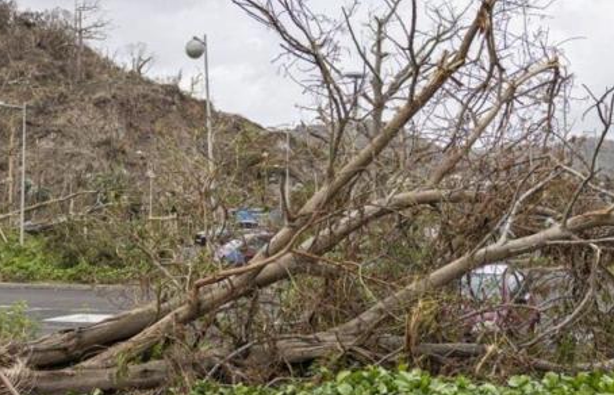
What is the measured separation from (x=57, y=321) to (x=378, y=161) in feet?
27.1

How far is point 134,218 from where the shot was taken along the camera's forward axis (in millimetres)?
9380

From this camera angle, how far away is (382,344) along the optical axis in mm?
6882

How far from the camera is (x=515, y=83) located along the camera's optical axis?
801cm

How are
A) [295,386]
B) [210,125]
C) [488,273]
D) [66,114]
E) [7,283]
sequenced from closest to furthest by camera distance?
[295,386] → [488,273] → [210,125] → [7,283] → [66,114]

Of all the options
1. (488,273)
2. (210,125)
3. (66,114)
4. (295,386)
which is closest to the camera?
(295,386)

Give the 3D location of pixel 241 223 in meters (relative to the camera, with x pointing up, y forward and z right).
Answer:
(-0.24, 8.30, -0.60)

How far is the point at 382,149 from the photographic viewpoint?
25.3 ft

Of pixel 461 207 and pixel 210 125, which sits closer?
pixel 461 207

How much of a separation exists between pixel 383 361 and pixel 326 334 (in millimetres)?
558

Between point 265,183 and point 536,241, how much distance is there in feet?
8.66

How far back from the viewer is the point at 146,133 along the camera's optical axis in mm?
69982

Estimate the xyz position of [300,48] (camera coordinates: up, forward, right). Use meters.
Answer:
(1.22, 7.36, -0.05)

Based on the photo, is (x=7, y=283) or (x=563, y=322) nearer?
(x=563, y=322)

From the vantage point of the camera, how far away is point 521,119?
8.32 meters

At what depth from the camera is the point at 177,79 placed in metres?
76.0

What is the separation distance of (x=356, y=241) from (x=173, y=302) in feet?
5.34

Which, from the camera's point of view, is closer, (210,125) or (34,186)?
(210,125)

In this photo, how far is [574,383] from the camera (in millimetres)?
5426

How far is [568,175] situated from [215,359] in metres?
3.59

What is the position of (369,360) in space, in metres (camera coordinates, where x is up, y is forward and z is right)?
(-1.21, 6.71, 0.46)

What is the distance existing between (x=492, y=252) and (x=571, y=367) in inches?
43.4

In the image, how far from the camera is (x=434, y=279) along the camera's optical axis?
7166mm
